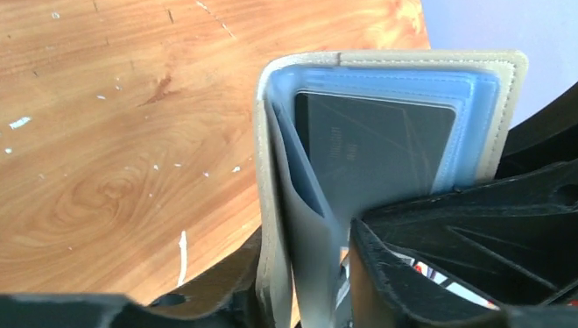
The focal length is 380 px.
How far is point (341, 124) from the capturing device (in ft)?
0.419

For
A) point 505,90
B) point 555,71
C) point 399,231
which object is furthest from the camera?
point 555,71

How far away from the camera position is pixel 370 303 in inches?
3.02

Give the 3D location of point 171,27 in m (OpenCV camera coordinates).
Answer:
(-0.070, -0.082, 0.237)

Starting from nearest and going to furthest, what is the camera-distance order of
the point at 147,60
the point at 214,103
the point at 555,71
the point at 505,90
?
the point at 505,90, the point at 147,60, the point at 214,103, the point at 555,71

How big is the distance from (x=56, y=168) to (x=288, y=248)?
12.7cm

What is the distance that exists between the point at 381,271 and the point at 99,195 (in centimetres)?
15.8

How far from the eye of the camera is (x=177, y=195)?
0.754ft

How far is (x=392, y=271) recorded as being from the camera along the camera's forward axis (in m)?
0.092

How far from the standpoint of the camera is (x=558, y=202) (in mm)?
117

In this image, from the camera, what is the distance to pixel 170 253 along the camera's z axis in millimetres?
222

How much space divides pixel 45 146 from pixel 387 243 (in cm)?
15.9

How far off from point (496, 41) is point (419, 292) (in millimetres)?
649

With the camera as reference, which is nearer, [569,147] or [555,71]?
[569,147]

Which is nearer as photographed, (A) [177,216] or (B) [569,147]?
(B) [569,147]

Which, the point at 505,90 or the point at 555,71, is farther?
the point at 555,71

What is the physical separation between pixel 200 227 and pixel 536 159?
0.186 m

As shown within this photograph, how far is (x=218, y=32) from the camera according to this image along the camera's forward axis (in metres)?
0.266

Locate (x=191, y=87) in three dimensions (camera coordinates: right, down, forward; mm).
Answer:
(-60, -47, 244)

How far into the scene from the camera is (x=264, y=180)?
0.108 metres

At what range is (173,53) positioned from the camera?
23.7 cm

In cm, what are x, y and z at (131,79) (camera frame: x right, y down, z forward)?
(-8.5, -4.6, 21.5)

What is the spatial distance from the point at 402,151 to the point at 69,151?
154 mm
